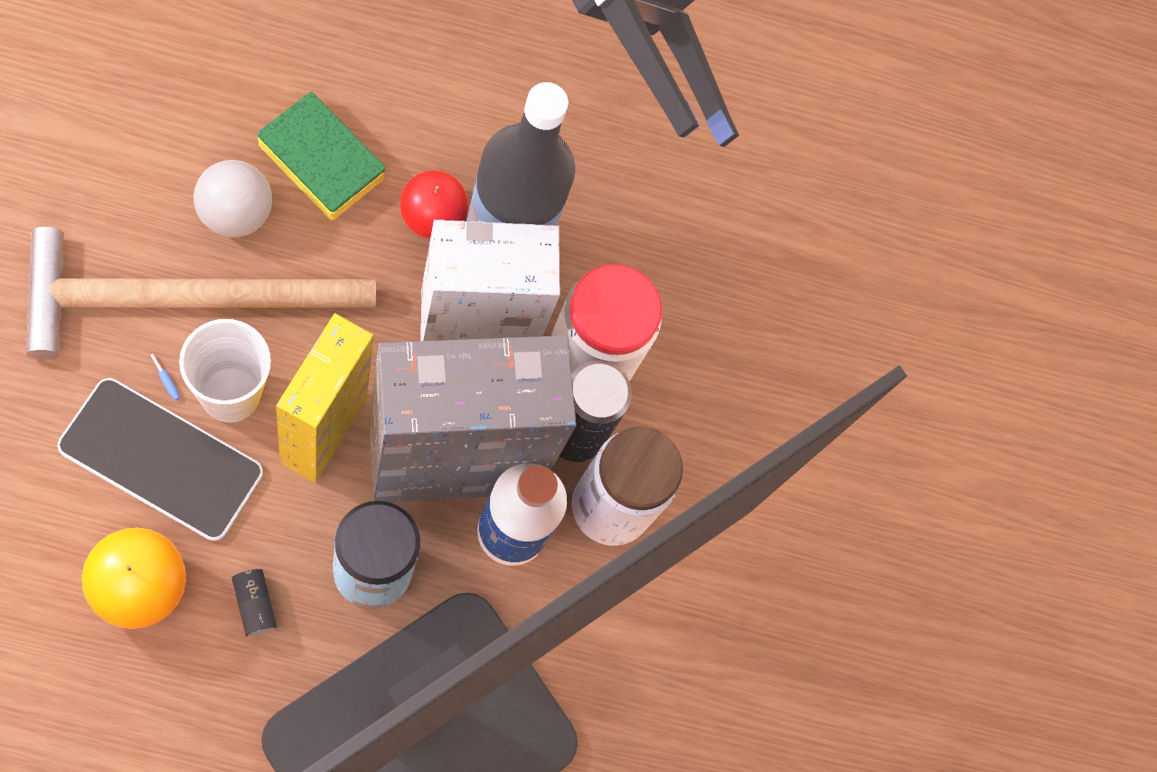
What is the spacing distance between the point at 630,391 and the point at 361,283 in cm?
27.1

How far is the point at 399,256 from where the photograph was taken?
4.843 ft

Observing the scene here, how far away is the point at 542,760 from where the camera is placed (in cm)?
135.7

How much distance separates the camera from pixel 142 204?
57.22 inches

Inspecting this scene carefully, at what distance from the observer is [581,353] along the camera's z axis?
4.441ft

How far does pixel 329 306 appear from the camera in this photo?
4.717 ft

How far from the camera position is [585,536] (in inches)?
56.20

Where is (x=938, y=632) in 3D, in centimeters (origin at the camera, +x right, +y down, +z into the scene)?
(31.6, 21.6, 145.1)

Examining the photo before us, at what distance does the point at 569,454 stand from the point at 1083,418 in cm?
49.0

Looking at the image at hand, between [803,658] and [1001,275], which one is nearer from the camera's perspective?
[803,658]

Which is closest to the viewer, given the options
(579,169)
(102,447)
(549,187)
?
(549,187)

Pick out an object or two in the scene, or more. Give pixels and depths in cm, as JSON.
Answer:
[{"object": "jar", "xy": [610, 317], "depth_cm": 133.6}, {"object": "box", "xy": [489, 280], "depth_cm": 131.0}]

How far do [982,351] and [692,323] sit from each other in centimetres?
27.6

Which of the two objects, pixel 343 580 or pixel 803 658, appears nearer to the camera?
pixel 343 580

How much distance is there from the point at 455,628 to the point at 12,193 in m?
0.541

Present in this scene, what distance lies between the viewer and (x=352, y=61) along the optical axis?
1.524 m

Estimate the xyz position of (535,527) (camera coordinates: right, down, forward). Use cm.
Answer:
(-3.4, 11.0, 128.9)

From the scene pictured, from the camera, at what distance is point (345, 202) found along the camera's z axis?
4.790 feet
